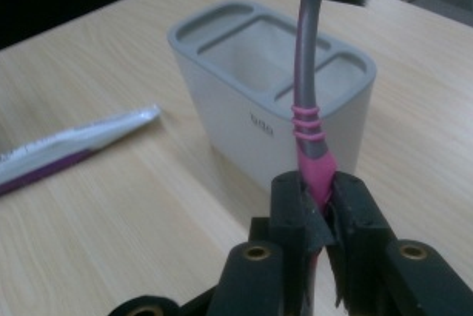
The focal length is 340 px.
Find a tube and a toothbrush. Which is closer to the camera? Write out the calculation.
Tube: pixel (20, 165), depth ≈ 29.9 cm
Toothbrush: pixel (316, 161), depth ≈ 9.6 cm
Compare the depths: 9.6 < 29.9
Closer: toothbrush
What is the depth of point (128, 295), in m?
0.248
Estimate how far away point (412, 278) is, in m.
0.063
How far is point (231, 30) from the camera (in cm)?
24.0
